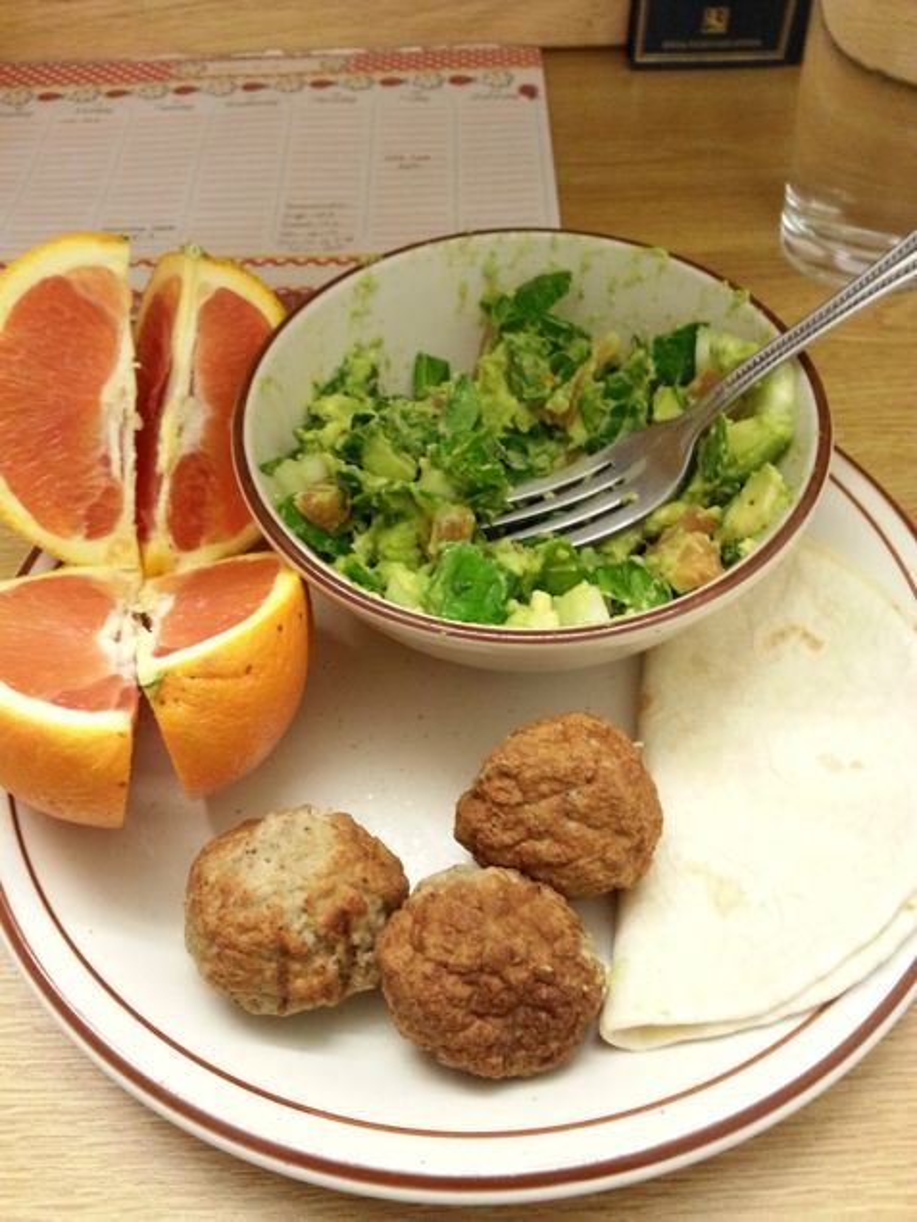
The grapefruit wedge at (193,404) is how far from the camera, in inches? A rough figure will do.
19 inches.
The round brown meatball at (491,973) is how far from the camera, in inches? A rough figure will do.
15 inches.
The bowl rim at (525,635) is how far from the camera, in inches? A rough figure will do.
16 inches.
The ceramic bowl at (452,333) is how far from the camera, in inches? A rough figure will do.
20 inches.
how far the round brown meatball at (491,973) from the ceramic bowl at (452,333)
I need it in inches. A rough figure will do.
8 inches.
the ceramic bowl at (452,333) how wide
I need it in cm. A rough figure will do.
15 centimeters.
